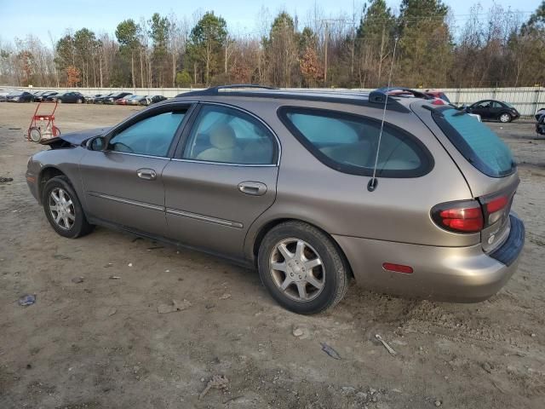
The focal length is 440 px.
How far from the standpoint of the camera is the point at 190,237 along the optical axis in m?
3.84

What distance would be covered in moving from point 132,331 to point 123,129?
212 cm

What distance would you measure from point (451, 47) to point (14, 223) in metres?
57.9

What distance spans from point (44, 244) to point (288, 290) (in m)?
2.95

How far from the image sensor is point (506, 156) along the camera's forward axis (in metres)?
3.39

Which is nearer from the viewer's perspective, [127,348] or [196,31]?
[127,348]

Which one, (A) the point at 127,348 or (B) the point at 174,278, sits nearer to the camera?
(A) the point at 127,348

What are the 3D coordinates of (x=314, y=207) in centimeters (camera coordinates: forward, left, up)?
(307, -29, -2)

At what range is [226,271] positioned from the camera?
419 cm

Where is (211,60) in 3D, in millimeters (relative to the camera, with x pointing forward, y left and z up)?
(72438, 10010, 23730)

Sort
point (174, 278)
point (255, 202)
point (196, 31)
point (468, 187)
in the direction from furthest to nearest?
point (196, 31)
point (174, 278)
point (255, 202)
point (468, 187)

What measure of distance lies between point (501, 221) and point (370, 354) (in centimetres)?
130

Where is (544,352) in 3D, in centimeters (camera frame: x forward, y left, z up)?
(293, -181, -98)

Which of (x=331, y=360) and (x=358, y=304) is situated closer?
(x=331, y=360)

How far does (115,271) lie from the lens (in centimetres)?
416

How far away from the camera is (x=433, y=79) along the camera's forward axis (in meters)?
51.0

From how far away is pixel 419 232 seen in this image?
9.07 ft

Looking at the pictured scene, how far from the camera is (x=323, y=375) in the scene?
2.70 m

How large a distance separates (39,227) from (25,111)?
34403mm

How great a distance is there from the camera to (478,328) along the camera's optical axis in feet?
10.6

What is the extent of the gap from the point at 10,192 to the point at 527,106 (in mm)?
38961

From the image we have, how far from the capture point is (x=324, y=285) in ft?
10.4

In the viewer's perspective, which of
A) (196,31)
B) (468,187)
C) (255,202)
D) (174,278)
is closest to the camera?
(468,187)
